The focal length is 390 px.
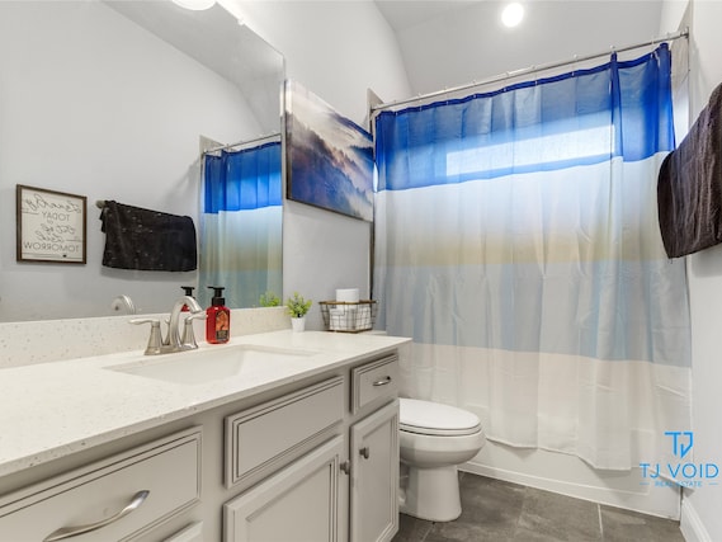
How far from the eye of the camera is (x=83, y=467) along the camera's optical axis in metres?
0.51

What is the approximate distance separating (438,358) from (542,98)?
1.46 m

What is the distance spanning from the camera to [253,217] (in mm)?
1529

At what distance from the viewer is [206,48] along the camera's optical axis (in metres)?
1.33

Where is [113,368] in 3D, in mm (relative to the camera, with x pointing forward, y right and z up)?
(898, -582, -230)

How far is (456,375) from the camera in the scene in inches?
83.9

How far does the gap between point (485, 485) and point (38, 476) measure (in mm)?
2039

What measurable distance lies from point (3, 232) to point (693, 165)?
6.49ft

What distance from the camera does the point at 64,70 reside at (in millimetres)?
937

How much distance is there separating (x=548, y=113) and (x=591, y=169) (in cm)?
35

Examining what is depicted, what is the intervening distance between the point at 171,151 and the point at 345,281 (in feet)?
3.66

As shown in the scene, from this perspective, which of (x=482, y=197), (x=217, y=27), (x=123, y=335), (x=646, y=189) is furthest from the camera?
(x=482, y=197)

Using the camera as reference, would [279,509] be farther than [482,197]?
No

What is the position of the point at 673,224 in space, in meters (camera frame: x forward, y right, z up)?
(1.57, 1.25, 0.19)

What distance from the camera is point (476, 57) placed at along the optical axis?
2.52 metres

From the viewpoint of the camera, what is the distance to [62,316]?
3.09ft

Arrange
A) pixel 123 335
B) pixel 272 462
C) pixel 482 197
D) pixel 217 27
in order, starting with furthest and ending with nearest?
pixel 482 197 > pixel 217 27 > pixel 123 335 > pixel 272 462

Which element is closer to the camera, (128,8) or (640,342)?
(128,8)

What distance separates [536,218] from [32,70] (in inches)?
78.1

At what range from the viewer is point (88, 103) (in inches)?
38.6

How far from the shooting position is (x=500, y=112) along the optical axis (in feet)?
6.72

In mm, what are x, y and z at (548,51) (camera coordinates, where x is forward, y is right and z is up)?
(2399, 1158, 1355)

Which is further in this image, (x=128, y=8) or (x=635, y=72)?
(x=635, y=72)
